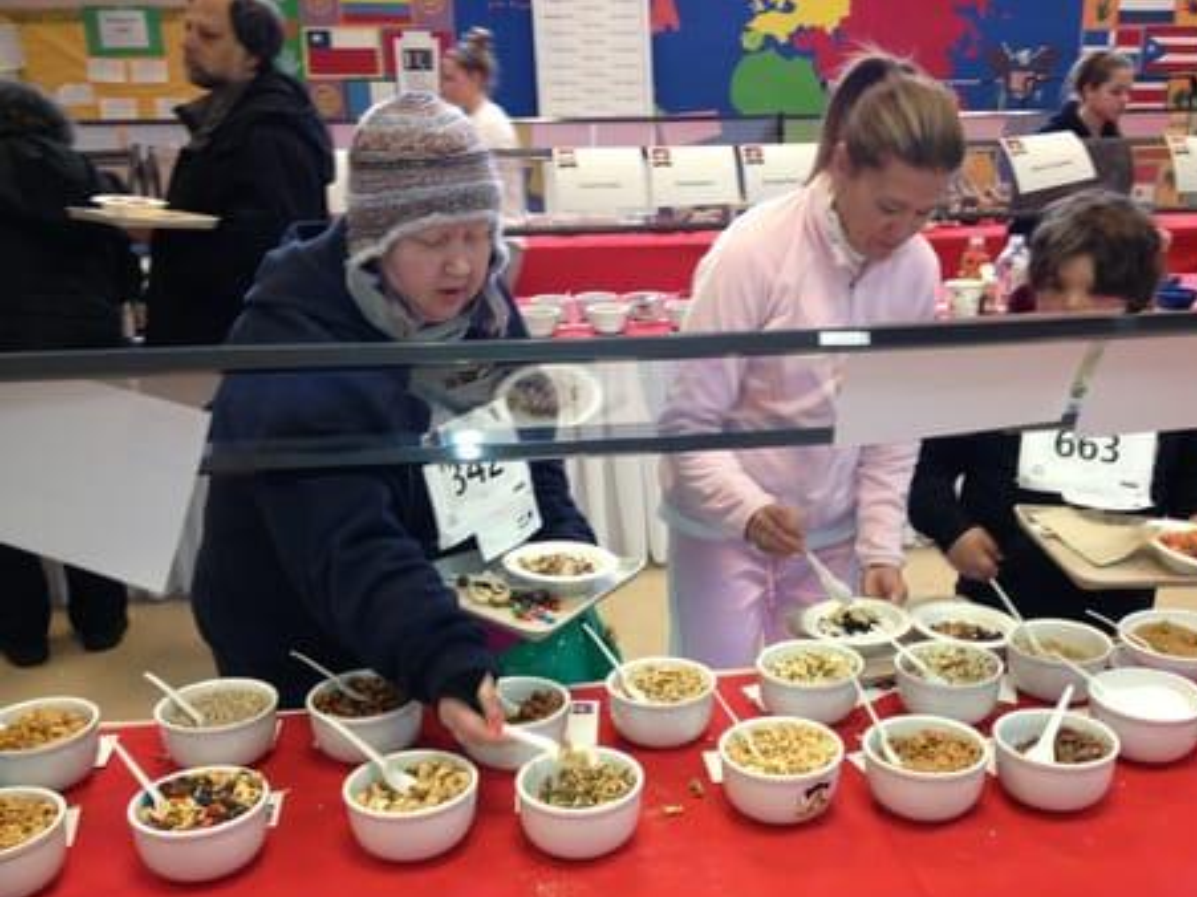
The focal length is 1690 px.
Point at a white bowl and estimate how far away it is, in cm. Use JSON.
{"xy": [200, 845], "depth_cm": 194.9}
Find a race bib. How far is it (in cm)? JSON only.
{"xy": [481, 492], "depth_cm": 251.1}
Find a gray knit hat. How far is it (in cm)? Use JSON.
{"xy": [415, 173], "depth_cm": 217.7}
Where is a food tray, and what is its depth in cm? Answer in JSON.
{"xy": [1124, 569], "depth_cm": 252.3}
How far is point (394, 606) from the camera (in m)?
2.115
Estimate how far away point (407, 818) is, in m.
1.979
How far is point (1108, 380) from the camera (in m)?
2.164
